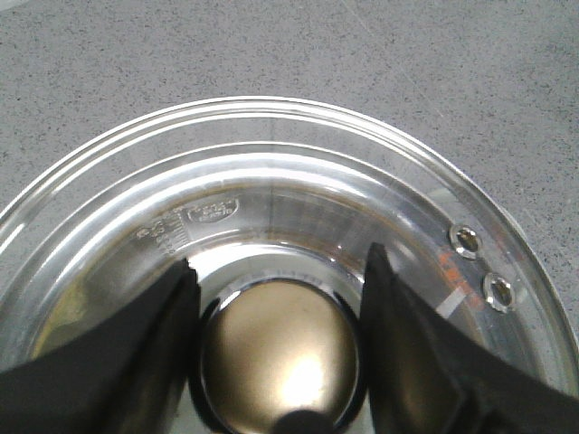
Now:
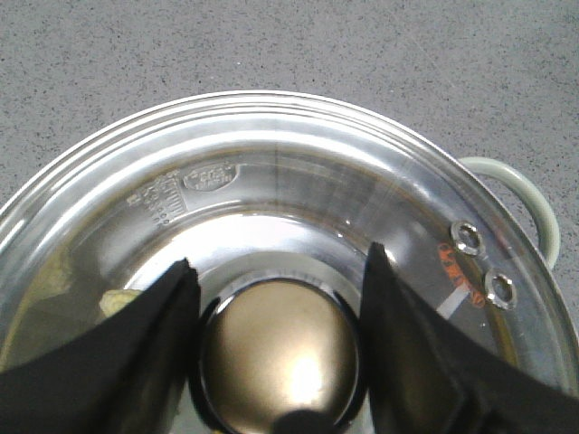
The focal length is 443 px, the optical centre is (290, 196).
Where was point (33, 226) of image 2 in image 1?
[53, 261]
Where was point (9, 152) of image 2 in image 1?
[25, 186]
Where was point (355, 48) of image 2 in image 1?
[349, 81]
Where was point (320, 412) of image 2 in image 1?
moved
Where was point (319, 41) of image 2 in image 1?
[315, 75]
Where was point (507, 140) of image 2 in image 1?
[494, 166]
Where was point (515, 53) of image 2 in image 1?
[500, 83]
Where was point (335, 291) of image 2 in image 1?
on the gripper
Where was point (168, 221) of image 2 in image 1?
[174, 250]
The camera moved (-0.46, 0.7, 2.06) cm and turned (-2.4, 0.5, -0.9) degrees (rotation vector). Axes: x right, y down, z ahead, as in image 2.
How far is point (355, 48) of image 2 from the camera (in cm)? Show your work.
In image 1: (349, 81)
Lens distortion: small
With the camera's turn undone = (349, 81) rotated by (2.4, -0.5, 0.9) degrees = (348, 62)
Parallax in y = 62 - 48 = 14 px
Pixels from centre = 62 - 196 = -134 px
Depth = (focal length · move down - pixels from centre · move ahead) / parallax = (443 · 0.7 - (-134) · 2.06) / 14 = (310.1 - (-276.04)) / 14 = 586.14 / 14 = 41.9 cm
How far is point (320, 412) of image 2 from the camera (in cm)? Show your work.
In image 1: it moved, so can't triangulate
Estimated depth ≈ 9.7 cm
